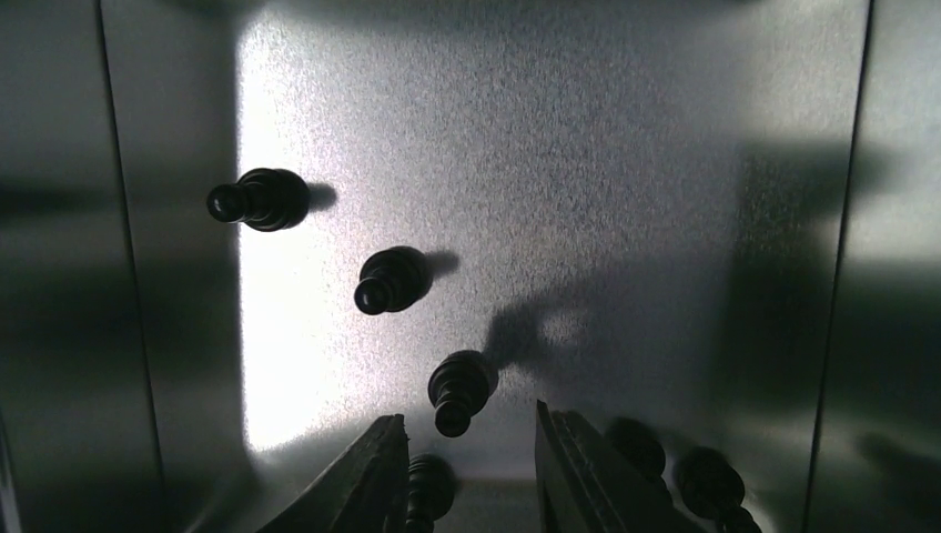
the black pawn located at 457,391 along-axis offset from the jaw tips (m) = 0.021
